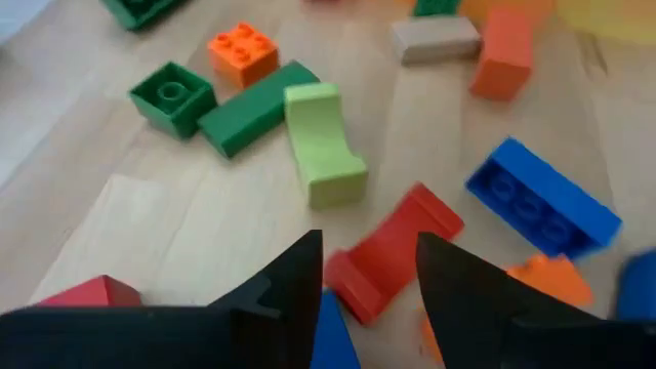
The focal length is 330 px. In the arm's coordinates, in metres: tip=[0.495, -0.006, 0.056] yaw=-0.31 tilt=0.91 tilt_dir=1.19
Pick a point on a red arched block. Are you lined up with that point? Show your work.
Red arched block: pixel (395, 244)
Going straight down, the gripper lands at: (348, 275)
Gap right in the picture ≈ 0.024 m
Gap up in the picture ≈ 0.017 m
Picture right, in the arm's axes = (cos(yaw), sin(yaw)) = (cos(-0.31), sin(-0.31)) = (0.952, -0.305)
Picture up, in the arm's axes = (-sin(yaw), cos(yaw)) = (0.305, 0.952)
Move = gap right * picture right + gap up * picture up = 0.024 * (0.952, -0.305) + 0.017 * (0.305, 0.952) = (0.028, 0.009) m
Target = tip + move = (0.495, -0.006) + (0.028, 0.009) = (0.523, 0.003) m
Length of the move = sqrt(0.028^2 + 0.009^2) = 0.029 m
Lined up (within 0.02 m)? 0.029 >= 0.02, so no
